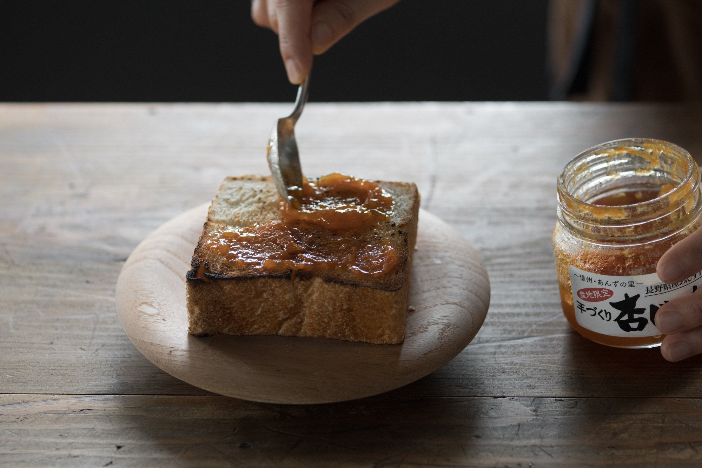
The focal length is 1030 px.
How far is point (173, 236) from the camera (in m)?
0.606
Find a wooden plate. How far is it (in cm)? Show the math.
Position in the image: (301, 358)
Endpoints: (124, 325), (483, 319)
Size in pixels = √((483 − 124)² + (325 − 319)²) = 359 px
True size ≈ 18.4 cm
Depth = focal length × true size ÷ size in pixels = 1030 × 18.4 ÷ 359 = 52.8 cm
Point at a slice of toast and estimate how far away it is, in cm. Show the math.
Position in the image: (299, 289)
Endpoints: (188, 274), (409, 280)
Size in pixels = √((409 − 188)² + (280 − 274)²) = 221 px
True size ≈ 11.5 cm
Depth = focal length × true size ÷ size in pixels = 1030 × 11.5 ÷ 221 = 53.6 cm
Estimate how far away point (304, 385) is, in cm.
50.0
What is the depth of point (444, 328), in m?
0.528
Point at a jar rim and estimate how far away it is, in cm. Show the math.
Position in the image: (625, 144)
Endpoints: (558, 176), (694, 160)
Size in pixels = √((694 − 558)² + (176 − 160)²) = 137 px
True size ≈ 7.3 cm
Depth = focal length × true size ÷ size in pixels = 1030 × 7.3 ÷ 137 = 54.9 cm
